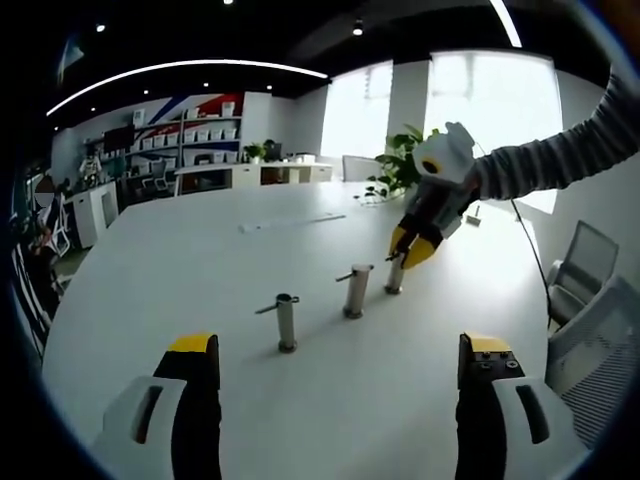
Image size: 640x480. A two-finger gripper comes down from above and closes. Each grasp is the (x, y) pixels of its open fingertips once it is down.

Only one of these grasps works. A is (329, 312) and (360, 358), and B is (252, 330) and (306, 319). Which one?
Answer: B

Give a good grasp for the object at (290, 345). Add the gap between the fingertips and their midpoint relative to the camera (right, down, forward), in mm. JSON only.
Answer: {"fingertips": [[247, 342], [309, 309]], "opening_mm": 70, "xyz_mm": [-47, 71, 175]}

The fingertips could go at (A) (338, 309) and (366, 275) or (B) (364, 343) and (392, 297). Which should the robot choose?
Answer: A

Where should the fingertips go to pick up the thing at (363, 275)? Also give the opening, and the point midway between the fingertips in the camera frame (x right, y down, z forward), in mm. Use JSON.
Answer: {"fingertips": [[342, 282], [371, 301]], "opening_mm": 43, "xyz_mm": [25, 52, 230]}

